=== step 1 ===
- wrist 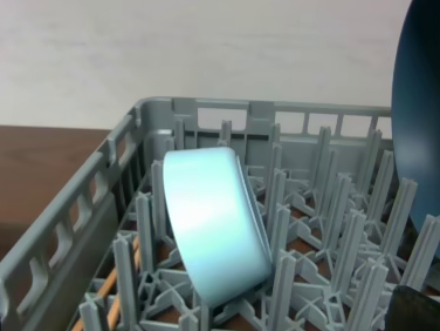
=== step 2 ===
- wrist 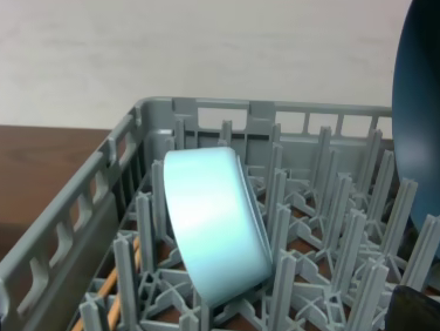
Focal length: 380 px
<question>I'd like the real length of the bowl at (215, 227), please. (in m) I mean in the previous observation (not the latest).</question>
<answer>Roughly 0.104 m.</answer>
